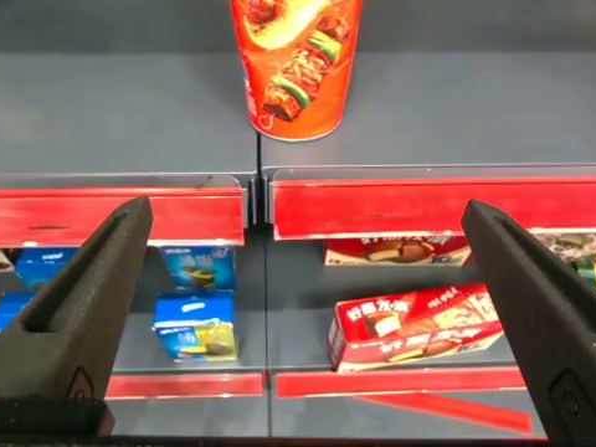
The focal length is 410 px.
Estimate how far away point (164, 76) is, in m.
0.33
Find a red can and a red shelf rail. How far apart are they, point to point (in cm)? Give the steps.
Red can: pixel (296, 62), depth ≈ 24.6 cm
Red shelf rail: pixel (420, 206), depth ≈ 27.0 cm
Offset in the image plane ≈ 12.0 cm
Depth offset = 27.0 − 24.6 = 2.4 cm
Total distance = √(offset in the image plane² + depth offset²) = √(12.0² + 2.4²) = 12.2 cm
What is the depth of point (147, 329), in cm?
56.2
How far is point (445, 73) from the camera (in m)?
0.33
